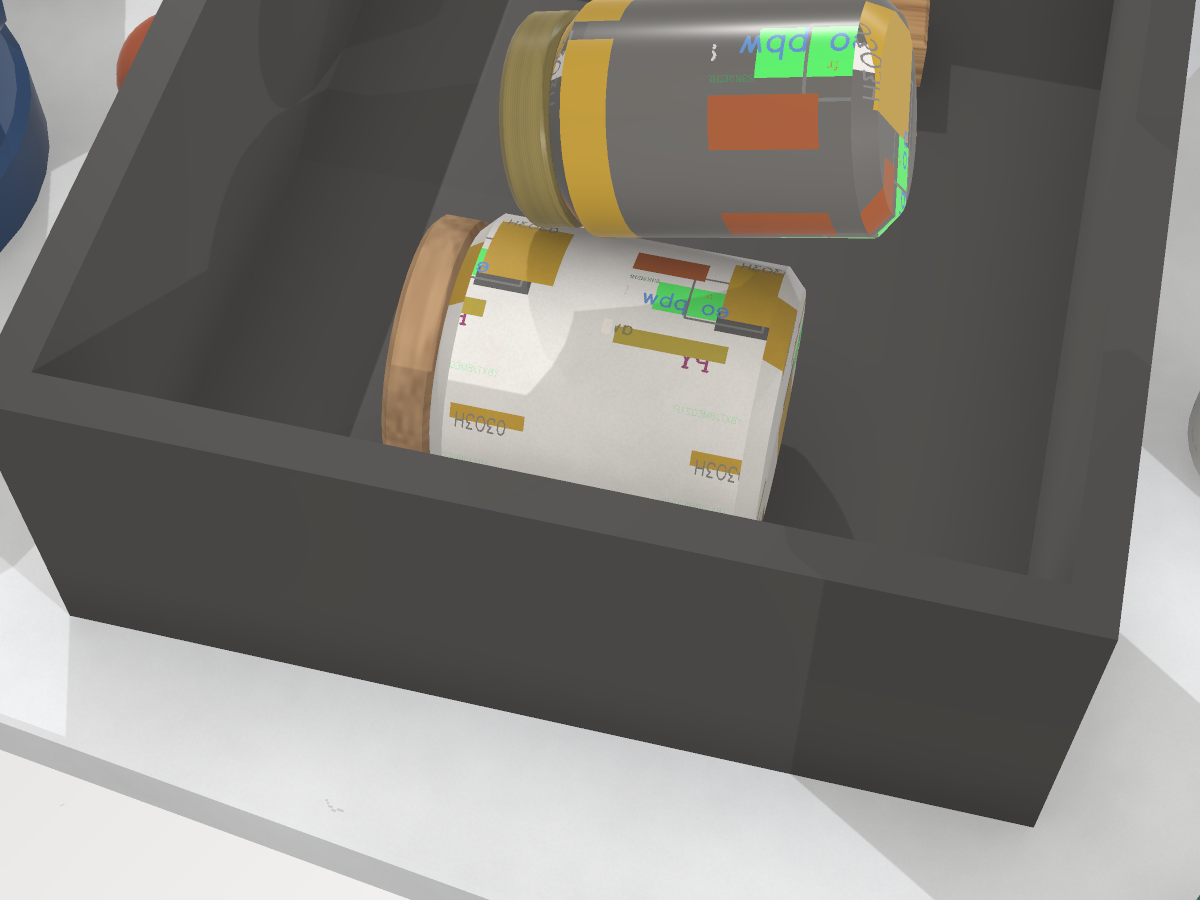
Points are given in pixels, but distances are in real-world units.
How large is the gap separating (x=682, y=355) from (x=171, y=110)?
0.551ft

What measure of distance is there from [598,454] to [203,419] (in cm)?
11.7

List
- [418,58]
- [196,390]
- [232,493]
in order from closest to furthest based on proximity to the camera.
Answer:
1. [232,493]
2. [196,390]
3. [418,58]

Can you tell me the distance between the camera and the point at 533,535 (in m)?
0.527

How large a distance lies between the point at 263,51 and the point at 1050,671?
33.0 centimetres

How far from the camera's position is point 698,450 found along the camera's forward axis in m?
0.584

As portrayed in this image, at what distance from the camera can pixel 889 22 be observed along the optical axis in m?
0.558

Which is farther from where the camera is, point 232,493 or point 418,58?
point 418,58

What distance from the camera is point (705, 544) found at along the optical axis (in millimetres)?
516

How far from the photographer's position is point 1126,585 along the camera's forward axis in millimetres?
645

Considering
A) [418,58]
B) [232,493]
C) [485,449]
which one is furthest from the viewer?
[418,58]

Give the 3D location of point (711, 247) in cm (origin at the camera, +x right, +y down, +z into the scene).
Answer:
(3.9, -7.0, 71.3)

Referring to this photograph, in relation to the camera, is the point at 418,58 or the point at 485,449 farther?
the point at 418,58

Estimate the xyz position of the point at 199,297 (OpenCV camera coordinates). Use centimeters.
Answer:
(-12.9, -4.9, 66.3)

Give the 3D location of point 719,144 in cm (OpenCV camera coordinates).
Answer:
(3.2, -8.3, 55.8)

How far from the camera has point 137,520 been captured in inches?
22.62

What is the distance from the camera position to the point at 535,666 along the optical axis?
59.2 centimetres

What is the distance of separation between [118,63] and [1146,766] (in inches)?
16.37

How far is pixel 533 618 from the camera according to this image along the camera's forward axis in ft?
1.858

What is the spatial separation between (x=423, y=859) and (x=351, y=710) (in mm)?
53

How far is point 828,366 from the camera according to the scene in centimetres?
68.6

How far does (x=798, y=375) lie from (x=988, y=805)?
0.162 m

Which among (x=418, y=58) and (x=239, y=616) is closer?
(x=239, y=616)
